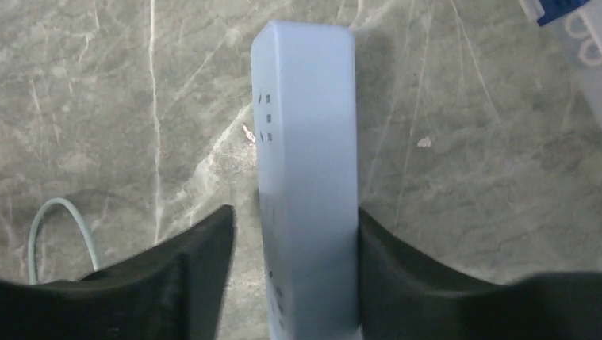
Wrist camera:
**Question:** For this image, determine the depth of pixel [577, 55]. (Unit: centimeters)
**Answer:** 11.9

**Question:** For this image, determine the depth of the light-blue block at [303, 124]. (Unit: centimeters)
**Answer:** 10.7

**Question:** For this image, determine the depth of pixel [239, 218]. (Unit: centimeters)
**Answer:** 16.8

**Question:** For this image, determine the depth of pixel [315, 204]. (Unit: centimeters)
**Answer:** 11.1

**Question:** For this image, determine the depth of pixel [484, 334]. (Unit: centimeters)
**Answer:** 4.5

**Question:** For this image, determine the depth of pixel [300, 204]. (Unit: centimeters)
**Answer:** 10.9

